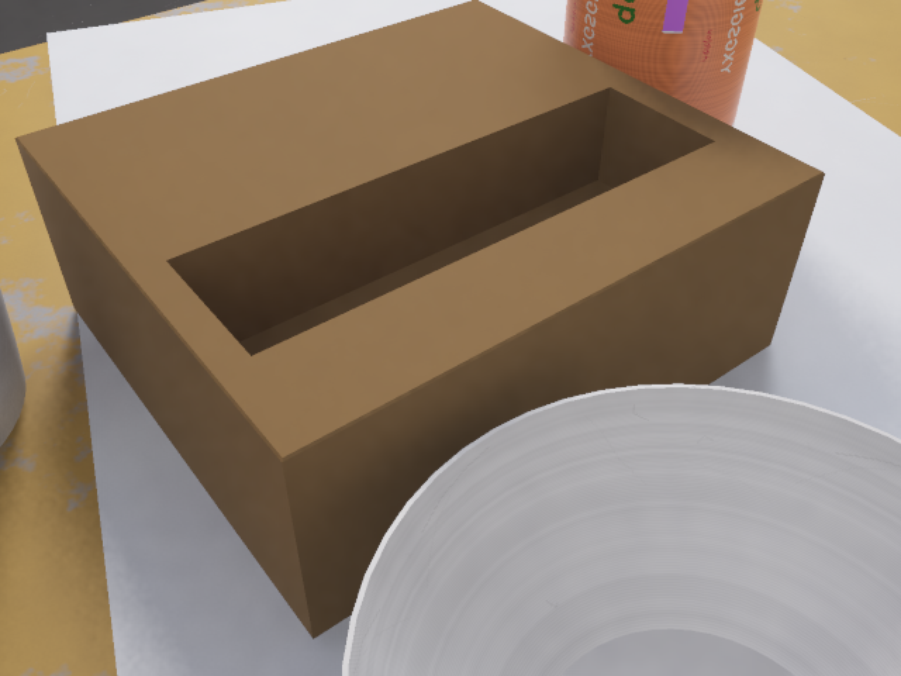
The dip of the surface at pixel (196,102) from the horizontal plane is 0 degrees.
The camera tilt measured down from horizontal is 42 degrees.
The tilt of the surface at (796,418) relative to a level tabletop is 83 degrees.
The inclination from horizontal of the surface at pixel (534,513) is 54 degrees.
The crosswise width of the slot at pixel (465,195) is 41 mm.
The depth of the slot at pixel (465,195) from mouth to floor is 33 mm.
